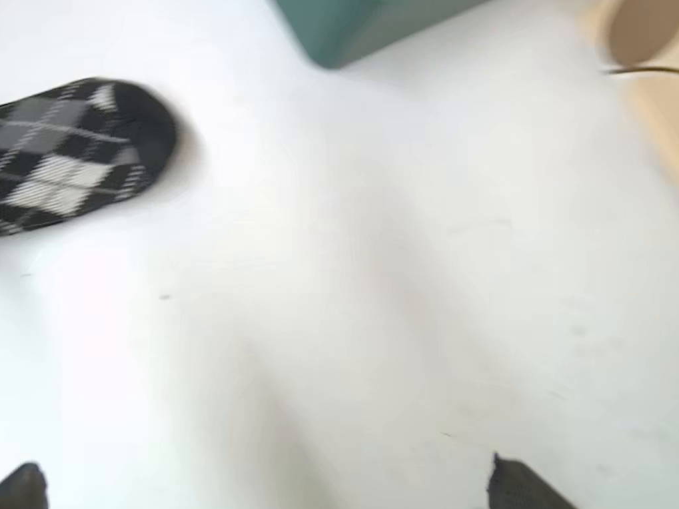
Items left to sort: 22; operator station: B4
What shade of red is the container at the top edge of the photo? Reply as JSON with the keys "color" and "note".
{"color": "dark teal green", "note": "The container is not red."}
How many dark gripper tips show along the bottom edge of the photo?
Two
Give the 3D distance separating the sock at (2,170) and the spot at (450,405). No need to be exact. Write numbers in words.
thirty centimetres
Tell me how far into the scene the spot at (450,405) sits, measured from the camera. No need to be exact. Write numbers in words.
thirty-one centimetres
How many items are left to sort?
22 items
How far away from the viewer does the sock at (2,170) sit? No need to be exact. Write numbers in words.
twenty-one centimetres
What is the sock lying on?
A white surface
